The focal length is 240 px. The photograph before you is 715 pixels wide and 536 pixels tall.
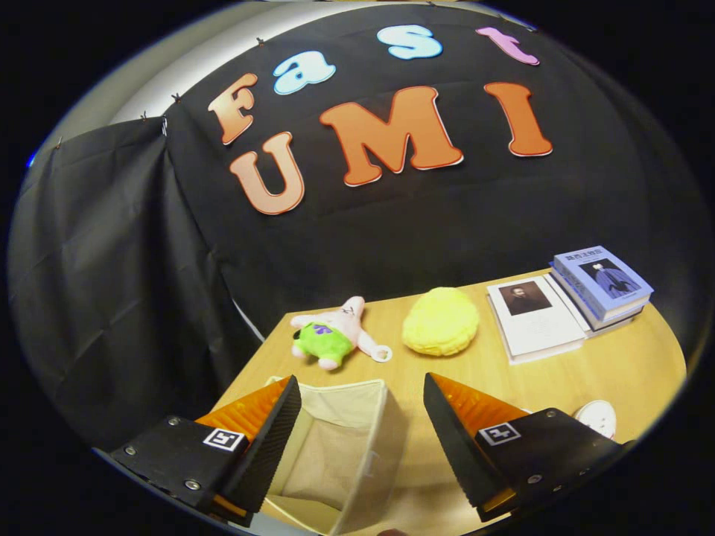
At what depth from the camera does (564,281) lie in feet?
1.37

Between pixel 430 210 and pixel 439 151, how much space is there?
0.20 meters

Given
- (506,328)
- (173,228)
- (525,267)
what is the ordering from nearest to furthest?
1. (506,328)
2. (525,267)
3. (173,228)

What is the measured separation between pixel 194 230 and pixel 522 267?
4.071 ft

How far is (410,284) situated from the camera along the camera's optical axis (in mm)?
788

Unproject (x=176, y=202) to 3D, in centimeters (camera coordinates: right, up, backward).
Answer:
(-75.6, 32.2, -78.1)

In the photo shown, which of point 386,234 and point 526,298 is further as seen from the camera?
point 386,234

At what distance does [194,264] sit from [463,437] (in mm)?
1063

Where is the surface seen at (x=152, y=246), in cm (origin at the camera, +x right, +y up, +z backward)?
(-78.7, 10.5, -69.0)

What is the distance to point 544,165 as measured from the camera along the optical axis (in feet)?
1.60

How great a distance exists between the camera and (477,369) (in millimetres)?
376

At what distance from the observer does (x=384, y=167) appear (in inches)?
25.34

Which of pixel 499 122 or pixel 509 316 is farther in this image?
pixel 499 122

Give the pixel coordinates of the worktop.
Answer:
(621,364)

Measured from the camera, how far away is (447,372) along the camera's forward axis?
1.303 feet

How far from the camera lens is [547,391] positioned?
0.26m

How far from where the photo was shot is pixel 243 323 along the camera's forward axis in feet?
3.44

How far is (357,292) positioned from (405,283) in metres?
0.18
